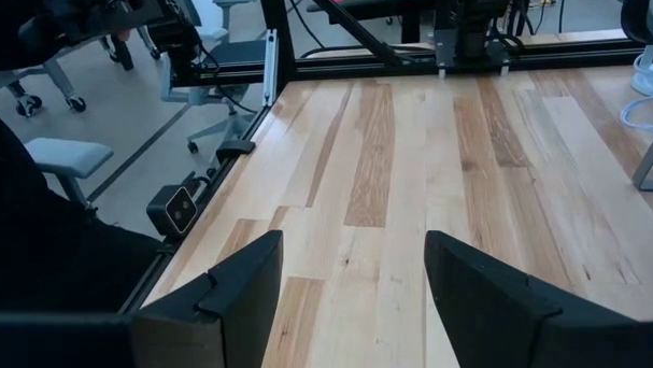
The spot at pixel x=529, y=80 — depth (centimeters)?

60.5

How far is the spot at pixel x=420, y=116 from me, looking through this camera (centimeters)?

55.8

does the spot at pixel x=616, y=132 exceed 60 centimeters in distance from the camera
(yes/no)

no

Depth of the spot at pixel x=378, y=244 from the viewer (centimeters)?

36.8

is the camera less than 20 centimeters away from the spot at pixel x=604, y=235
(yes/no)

no

